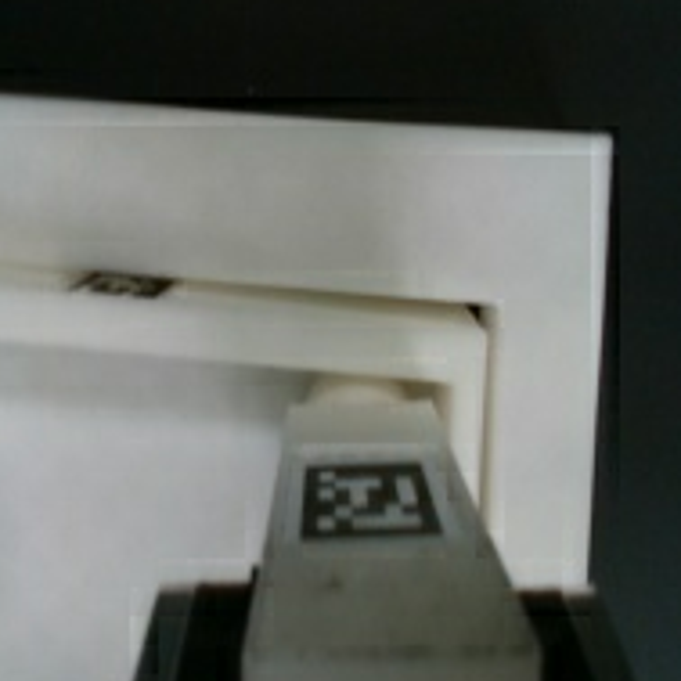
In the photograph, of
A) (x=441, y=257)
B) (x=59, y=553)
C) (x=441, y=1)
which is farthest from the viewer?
(x=59, y=553)

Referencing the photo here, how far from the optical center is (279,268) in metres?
0.118

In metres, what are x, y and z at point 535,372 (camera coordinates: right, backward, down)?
(0.039, -0.114, 0.004)

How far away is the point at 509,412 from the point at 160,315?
0.074 m

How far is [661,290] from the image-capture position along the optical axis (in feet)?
0.448

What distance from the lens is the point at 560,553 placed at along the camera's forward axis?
0.384 ft

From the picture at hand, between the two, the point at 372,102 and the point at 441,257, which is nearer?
the point at 441,257

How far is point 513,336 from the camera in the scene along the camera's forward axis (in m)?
0.114

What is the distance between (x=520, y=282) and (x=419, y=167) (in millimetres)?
24

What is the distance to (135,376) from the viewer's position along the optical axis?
0.493 ft

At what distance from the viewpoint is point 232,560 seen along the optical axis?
0.500 ft

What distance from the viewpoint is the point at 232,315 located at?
0.120 meters

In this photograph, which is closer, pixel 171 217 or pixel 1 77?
pixel 171 217

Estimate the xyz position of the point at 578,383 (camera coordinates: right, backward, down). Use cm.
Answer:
(4.7, -11.3, 0.5)

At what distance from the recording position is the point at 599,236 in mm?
110

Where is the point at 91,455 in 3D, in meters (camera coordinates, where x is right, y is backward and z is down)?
(-0.067, -0.154, 0.017)

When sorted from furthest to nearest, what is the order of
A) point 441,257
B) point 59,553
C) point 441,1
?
1. point 59,553
2. point 441,1
3. point 441,257

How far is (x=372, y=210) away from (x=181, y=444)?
68 mm

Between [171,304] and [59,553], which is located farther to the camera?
[59,553]

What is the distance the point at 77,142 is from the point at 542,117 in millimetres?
105

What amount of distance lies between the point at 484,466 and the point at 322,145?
50 mm

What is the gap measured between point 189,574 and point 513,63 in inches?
4.38

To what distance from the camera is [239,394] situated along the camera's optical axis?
147mm
